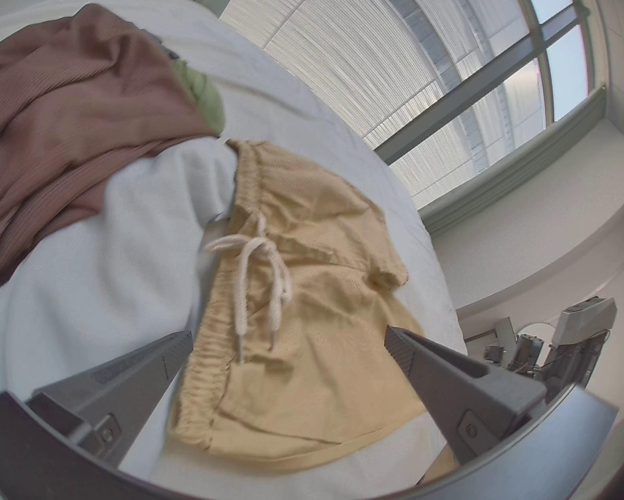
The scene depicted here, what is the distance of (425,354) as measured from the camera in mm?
69

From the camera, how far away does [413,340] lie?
81 millimetres

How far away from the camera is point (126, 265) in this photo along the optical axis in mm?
88

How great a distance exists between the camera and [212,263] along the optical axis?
0.169 m

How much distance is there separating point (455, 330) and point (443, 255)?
3.746ft

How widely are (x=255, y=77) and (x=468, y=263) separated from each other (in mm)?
1986

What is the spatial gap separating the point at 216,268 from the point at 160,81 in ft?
0.674

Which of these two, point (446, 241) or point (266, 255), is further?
point (446, 241)

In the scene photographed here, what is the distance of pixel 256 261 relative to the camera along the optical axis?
175 millimetres

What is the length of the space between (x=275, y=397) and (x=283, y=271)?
0.363 ft

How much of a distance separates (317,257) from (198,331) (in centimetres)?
16.7

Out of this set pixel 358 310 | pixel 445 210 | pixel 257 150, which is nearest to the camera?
pixel 257 150

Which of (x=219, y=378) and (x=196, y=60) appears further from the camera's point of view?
(x=196, y=60)

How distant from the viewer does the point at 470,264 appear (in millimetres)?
1562

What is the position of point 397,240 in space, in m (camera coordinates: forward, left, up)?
(0.623, -0.268, 0.026)

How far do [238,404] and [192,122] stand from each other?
250 mm

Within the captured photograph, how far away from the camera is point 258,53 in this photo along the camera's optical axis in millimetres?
561

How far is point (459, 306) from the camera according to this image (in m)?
1.577

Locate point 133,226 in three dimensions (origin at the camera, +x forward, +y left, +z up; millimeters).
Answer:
(96, 108, 12)

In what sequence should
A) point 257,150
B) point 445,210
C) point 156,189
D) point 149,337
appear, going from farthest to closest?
1. point 445,210
2. point 257,150
3. point 156,189
4. point 149,337

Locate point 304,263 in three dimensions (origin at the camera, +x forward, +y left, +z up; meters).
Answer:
(0.239, 0.008, -0.016)

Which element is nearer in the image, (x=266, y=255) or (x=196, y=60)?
(x=266, y=255)

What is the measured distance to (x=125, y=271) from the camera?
0.286 ft
